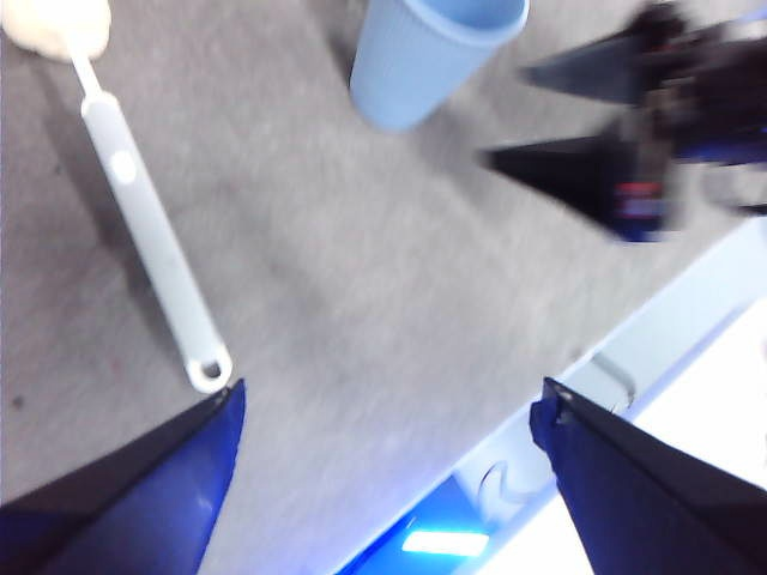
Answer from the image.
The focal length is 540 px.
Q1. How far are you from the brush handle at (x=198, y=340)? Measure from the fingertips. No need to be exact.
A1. The fingertips are 19 cm from the brush handle at (x=198, y=340).

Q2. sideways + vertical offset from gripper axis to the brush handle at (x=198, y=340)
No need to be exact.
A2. The sideways and vertical offset from the gripper's axis to the brush handle at (x=198, y=340) is 10 cm left and 6 cm down.

